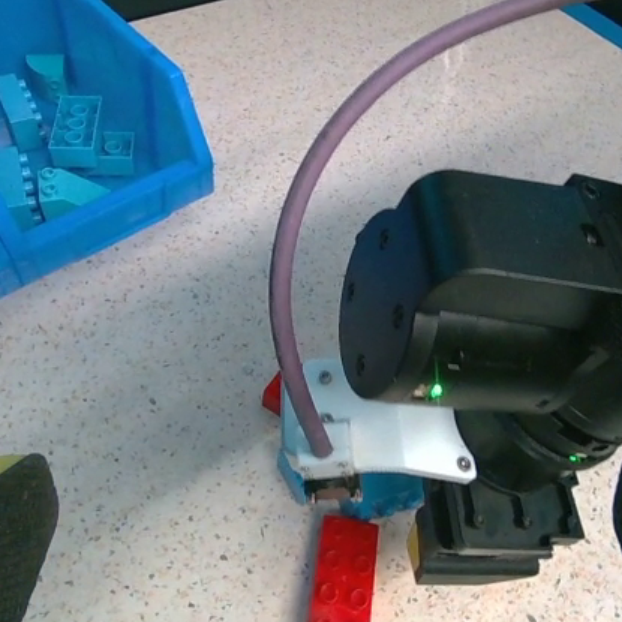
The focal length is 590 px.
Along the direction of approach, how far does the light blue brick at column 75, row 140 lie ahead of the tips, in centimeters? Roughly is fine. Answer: 37
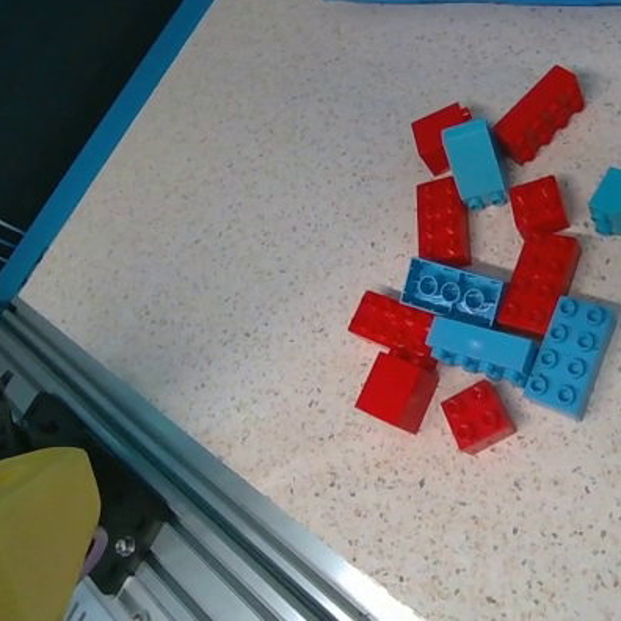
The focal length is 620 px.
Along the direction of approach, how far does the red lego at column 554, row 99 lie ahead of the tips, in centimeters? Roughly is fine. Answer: 35
